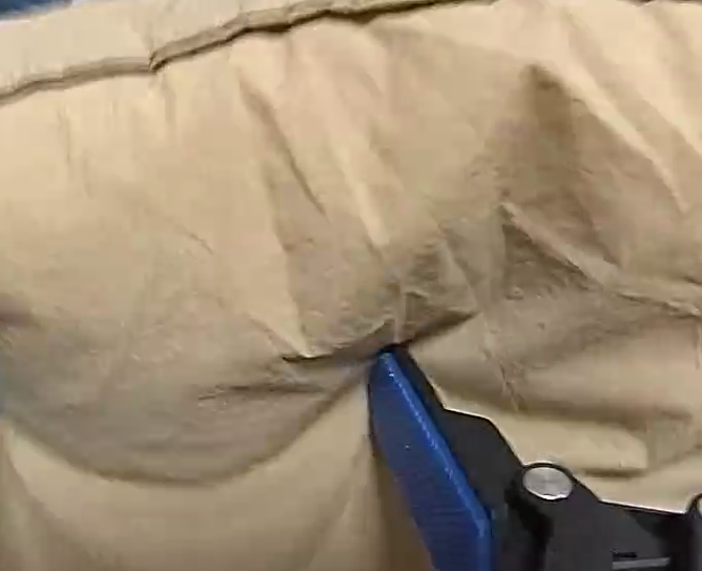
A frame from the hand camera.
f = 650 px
Question: Checking: how far is the puffy tan jacket at x=287, y=160 from my camera right now? (Use 'none' if it's out of view.)
Answer: 11.0 cm

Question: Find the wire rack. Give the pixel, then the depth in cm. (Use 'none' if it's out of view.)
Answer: none

